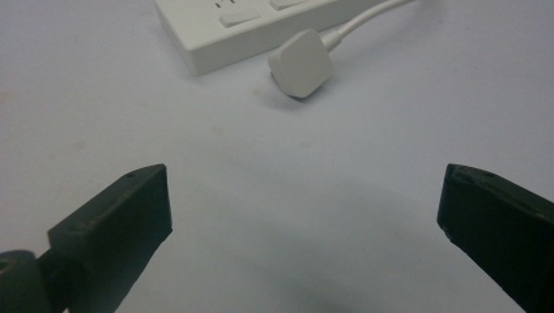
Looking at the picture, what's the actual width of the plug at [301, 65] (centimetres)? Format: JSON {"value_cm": 4.1}
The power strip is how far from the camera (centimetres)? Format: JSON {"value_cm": 20.9}
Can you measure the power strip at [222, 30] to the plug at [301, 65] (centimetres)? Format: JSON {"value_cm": 7.0}
